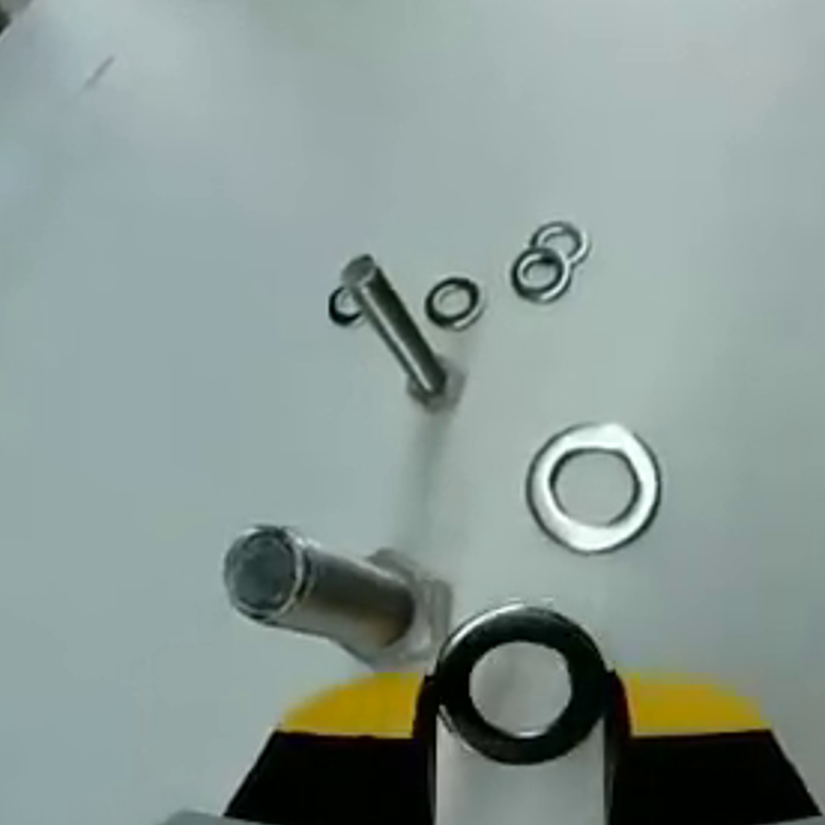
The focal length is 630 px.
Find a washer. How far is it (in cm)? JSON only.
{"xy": [581, 536], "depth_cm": 16.4}
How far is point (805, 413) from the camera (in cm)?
16.5
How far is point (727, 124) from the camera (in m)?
0.22
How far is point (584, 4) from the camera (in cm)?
27.1
